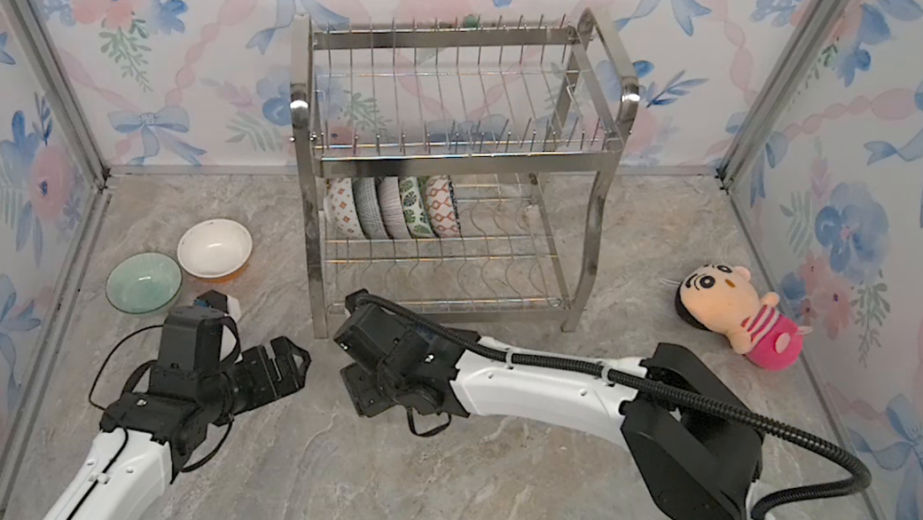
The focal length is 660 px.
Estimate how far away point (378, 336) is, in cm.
70.1
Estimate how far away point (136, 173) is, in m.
1.236
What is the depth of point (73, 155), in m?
1.199
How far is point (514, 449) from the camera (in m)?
0.901
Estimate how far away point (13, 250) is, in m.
1.005
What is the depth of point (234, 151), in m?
1.221
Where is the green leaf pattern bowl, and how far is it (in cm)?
(414, 210), 102.0 cm
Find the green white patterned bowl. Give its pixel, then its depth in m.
(341, 195), 1.022 m
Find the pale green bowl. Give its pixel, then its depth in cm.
(140, 283), 104.0 cm
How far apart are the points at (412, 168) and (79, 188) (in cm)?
63.9
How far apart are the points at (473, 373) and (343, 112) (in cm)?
67.6
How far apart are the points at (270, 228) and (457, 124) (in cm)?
38.2
